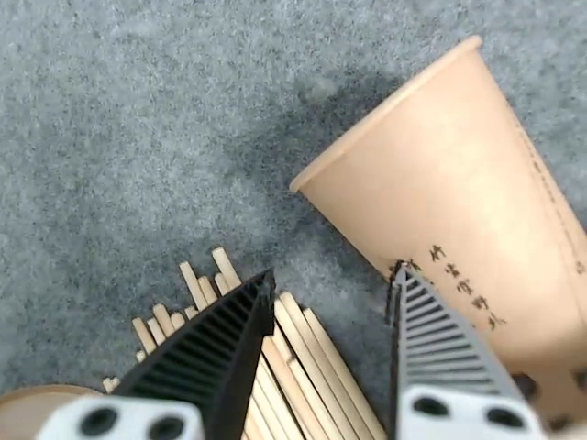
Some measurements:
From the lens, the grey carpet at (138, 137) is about 20.4 centimetres away.
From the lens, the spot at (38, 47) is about 21.5 centimetres away.
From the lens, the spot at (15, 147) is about 22.1 centimetres away.
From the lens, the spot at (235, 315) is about 11.2 centimetres away.
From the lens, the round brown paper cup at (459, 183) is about 12.1 centimetres away.
